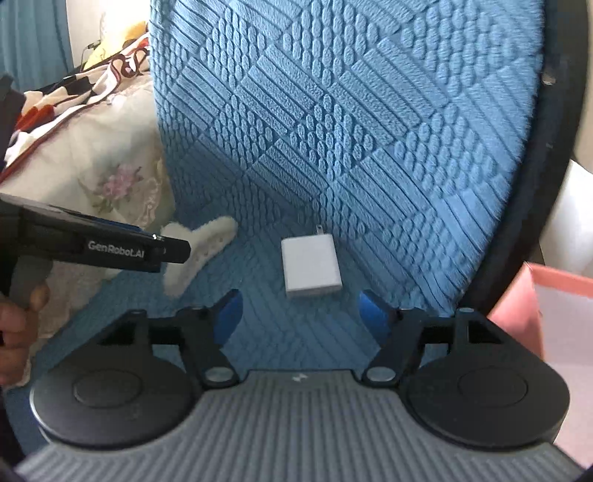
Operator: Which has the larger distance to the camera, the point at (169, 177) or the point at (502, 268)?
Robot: The point at (169, 177)
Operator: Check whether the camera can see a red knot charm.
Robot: No
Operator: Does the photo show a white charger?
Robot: Yes
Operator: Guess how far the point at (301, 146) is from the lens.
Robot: 0.227 m
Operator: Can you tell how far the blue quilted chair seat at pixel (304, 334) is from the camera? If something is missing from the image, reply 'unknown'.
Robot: 0.226 m
